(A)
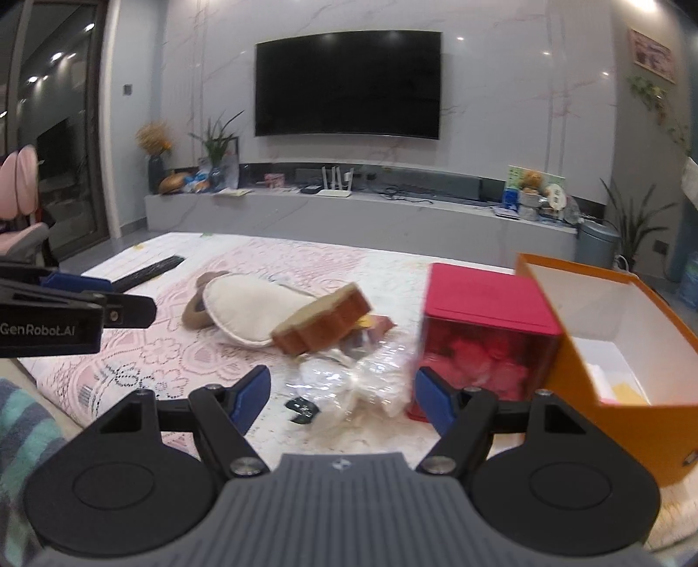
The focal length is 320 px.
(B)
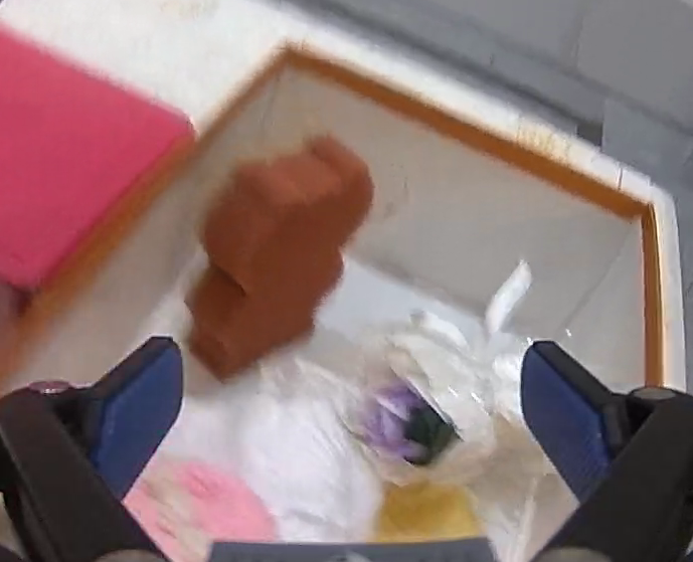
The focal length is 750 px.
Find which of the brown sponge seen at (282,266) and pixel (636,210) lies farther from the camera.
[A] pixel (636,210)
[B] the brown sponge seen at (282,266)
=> A
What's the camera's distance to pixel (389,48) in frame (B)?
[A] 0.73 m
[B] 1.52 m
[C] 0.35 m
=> B
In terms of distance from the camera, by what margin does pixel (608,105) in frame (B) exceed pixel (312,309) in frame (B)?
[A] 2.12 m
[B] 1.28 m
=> B
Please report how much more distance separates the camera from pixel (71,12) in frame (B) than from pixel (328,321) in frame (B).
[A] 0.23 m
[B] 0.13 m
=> B
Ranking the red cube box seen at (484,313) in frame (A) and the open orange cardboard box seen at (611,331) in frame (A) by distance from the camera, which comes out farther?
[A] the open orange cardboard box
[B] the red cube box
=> A
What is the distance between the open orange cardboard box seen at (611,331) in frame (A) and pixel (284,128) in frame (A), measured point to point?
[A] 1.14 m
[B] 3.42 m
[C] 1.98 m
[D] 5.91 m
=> C
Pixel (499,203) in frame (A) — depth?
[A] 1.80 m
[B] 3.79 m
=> A
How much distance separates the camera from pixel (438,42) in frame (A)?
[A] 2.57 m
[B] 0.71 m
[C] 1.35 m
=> C
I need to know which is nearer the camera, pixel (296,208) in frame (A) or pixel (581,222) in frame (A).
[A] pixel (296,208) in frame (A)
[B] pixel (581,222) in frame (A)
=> B
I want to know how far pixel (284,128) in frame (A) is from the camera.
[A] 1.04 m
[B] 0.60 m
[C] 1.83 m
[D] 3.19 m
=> C
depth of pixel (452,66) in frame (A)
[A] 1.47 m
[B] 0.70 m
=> A
